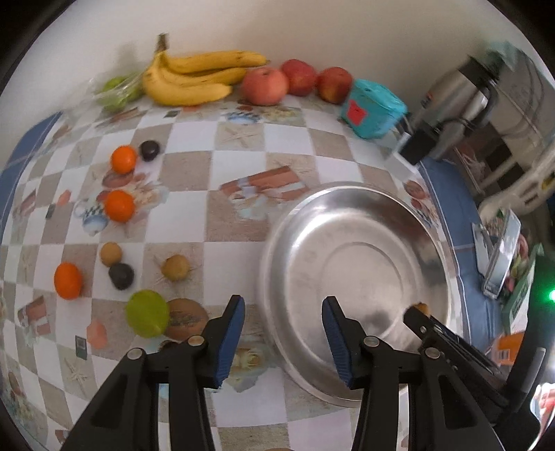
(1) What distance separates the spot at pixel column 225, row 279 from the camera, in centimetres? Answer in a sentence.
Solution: Seen from the camera, the spot at pixel column 225, row 279 lies at a depth of 19.4 cm.
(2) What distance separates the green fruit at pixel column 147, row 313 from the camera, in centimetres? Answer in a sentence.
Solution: Seen from the camera, the green fruit at pixel column 147, row 313 lies at a depth of 13.7 cm.
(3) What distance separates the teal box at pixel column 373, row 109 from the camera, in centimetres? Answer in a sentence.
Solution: Seen from the camera, the teal box at pixel column 373, row 109 lies at a depth of 25.7 cm.
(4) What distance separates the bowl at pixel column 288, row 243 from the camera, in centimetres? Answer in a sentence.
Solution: Seen from the camera, the bowl at pixel column 288, row 243 lies at a depth of 20.5 cm.
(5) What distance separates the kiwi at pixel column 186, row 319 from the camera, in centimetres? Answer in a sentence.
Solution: Seen from the camera, the kiwi at pixel column 186, row 319 lies at a depth of 17.3 cm.
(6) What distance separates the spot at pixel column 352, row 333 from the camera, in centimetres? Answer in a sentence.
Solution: Seen from the camera, the spot at pixel column 352, row 333 lies at a depth of 8.6 cm.
